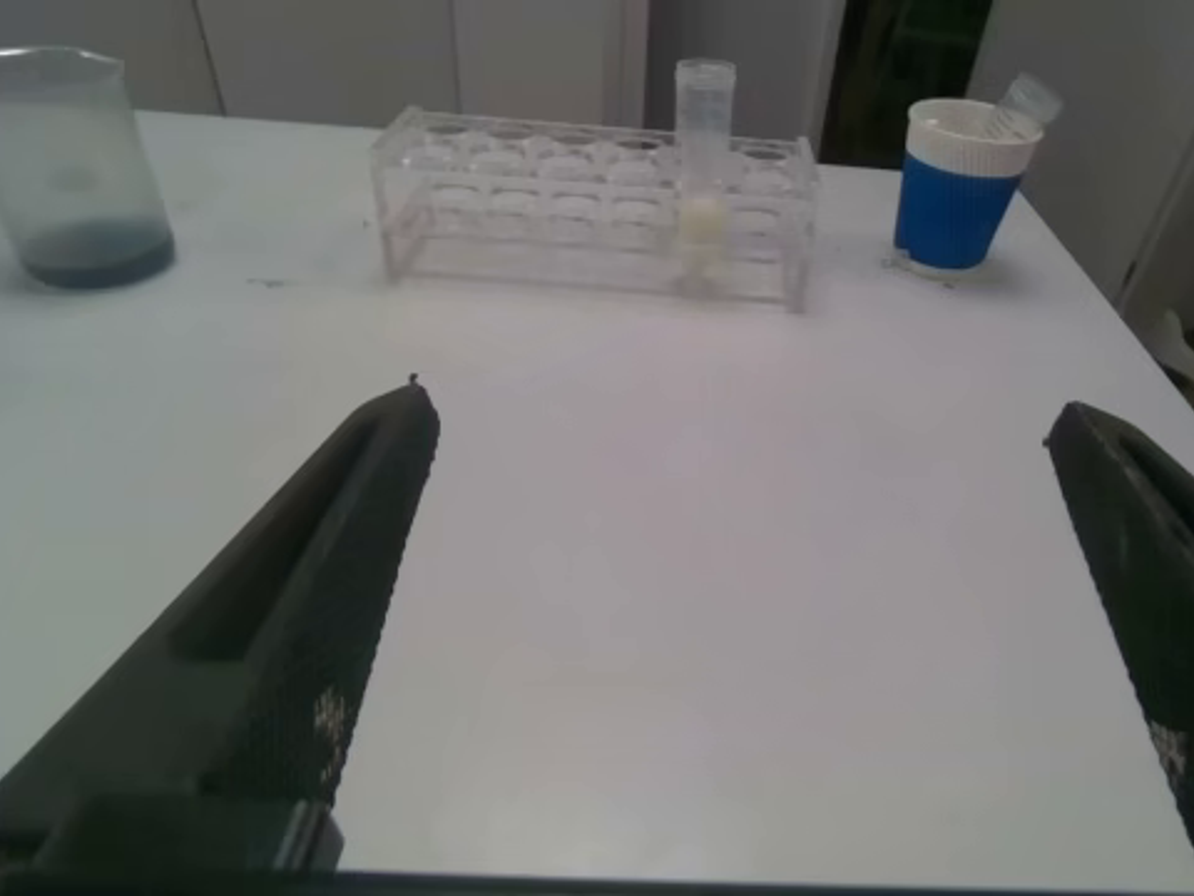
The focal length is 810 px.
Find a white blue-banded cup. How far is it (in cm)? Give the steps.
Pixel: (966, 165)
Opposite edges: (957, 271), (977, 103)
Apparent size = sqrt((977 - 957)^2 + (271 - 103)^2) = 169 px
Actual size: about 10.1 cm
Distance = focal length * actual size / apparent size = 810 * 10.1 / 169 = 48.4 cm
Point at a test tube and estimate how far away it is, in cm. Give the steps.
Pixel: (707, 75)
Opposite edges: (705, 60), (705, 270)
Apparent size = 270 - 60 = 210 px
Actual size: about 10.8 cm
Distance = focal length * actual size / apparent size = 810 * 10.8 / 210 = 41.7 cm
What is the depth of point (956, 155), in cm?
45.3
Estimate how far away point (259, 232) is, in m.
0.492
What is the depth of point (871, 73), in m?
2.546
